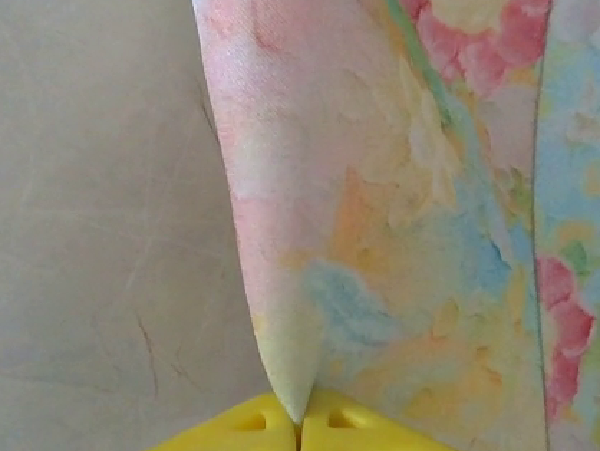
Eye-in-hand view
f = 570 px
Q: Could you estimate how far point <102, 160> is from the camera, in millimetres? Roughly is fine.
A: 114 mm
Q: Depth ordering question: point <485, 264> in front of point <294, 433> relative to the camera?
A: nope
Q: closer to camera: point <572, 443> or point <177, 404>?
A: point <177, 404>
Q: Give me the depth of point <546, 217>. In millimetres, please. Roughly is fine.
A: 143 mm
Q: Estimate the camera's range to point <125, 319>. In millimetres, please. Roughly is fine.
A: 119 mm
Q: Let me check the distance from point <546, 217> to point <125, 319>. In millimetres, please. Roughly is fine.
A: 104 mm
